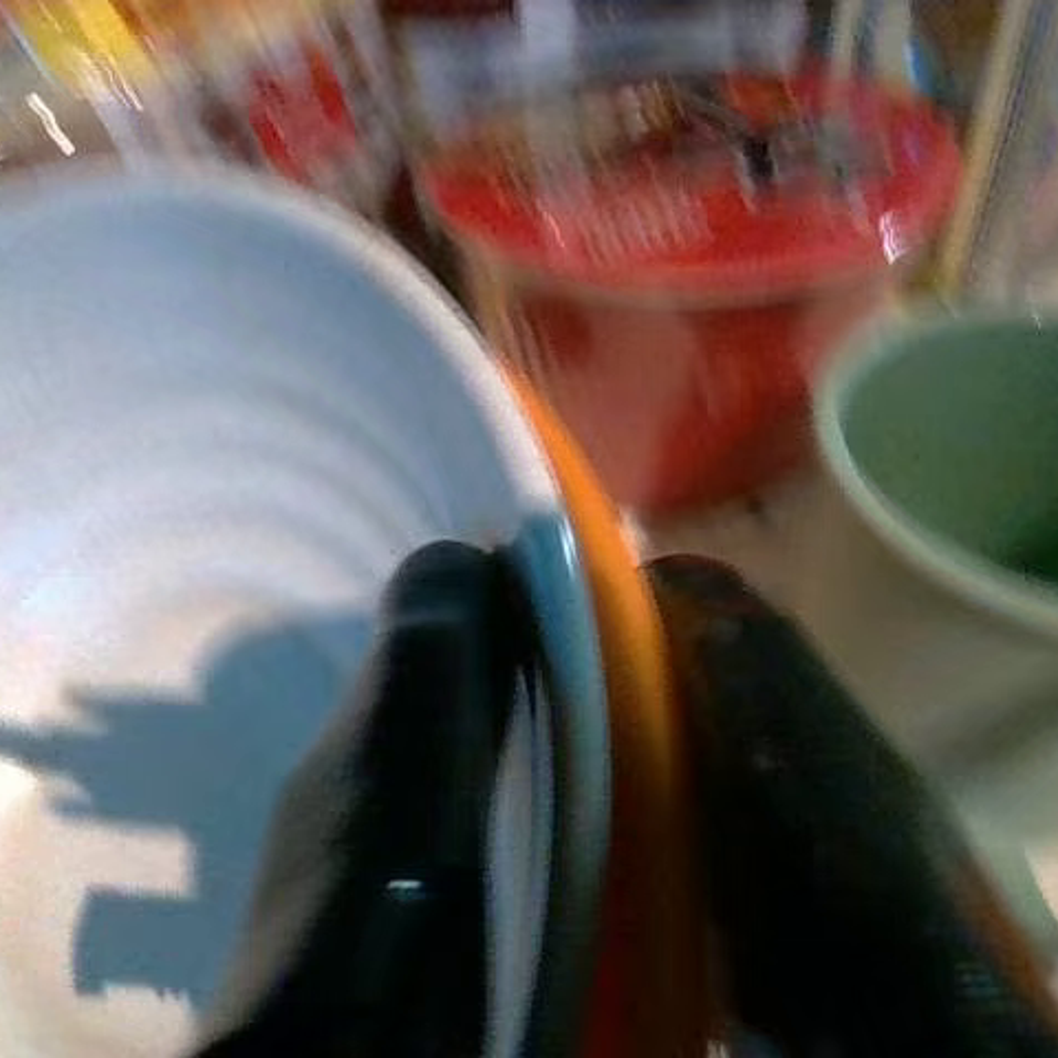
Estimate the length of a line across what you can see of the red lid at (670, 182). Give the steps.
Physical size ≈ 13.1 cm
Edges: (424, 182), (957, 182)
Size in the image = 957 - 424 = 533 px
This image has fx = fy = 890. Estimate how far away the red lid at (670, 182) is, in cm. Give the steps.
Depth = focal length * physical size / size in the image = 890 * 13.1 / 533 = 21.9 cm
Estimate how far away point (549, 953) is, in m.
0.069
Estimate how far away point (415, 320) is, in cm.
10.8
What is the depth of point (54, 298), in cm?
14.5
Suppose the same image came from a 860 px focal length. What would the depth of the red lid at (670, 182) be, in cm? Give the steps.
Depth = focal length * physical size / size in the image = 860 * 13.1 / 533 = 21.1 cm
